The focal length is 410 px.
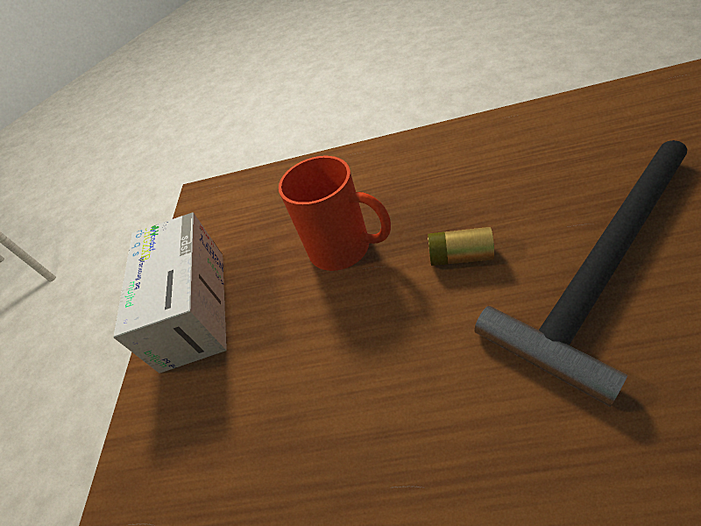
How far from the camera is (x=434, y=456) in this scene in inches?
12.38

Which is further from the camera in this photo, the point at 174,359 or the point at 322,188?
the point at 322,188

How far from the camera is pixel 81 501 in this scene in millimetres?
1020

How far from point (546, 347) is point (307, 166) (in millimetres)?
280

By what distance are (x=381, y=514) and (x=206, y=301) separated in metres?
0.24

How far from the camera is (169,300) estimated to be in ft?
1.24

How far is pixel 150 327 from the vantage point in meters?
0.37

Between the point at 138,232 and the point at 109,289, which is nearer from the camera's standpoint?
the point at 138,232

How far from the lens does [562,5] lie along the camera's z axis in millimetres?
2121

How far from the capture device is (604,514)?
0.886 ft

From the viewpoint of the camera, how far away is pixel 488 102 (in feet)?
5.64

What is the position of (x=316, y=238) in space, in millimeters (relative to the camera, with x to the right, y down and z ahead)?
(-34, -25, 418)

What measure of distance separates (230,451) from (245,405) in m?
0.04

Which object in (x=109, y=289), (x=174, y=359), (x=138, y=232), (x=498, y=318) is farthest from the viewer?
(x=109, y=289)

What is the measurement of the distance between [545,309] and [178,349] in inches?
13.54

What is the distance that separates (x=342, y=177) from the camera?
434 millimetres

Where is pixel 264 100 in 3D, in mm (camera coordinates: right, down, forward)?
(-455, -857, 2187)

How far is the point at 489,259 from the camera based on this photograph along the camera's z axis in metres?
0.41

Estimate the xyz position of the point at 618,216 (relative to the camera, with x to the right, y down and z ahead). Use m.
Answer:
(0.251, -0.043, 0.389)

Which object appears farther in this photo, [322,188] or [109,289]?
[109,289]

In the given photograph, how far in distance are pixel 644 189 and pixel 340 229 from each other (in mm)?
296

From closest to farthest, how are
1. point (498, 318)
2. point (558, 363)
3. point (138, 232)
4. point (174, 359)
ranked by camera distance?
point (558, 363), point (498, 318), point (174, 359), point (138, 232)

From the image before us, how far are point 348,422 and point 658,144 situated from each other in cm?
45.7
